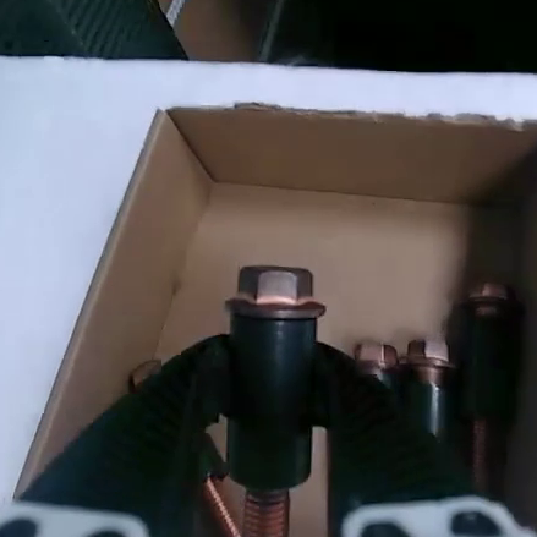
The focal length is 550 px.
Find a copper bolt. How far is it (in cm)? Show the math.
Position in the image: (267, 508)
Endpoints: (243, 529), (287, 530)
Span in pixels = √((287 − 243)² + (530 − 529)²) = 44 px
Real span ≈ 1.1 cm
Distance = focal length × real span ÷ span in pixels = 550 × 1.1 ÷ 44 = 13.8 cm
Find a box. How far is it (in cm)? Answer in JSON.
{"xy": [403, 209], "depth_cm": 24.2}
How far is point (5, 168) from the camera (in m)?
0.32
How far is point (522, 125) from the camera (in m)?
0.19
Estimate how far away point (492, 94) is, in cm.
26.2
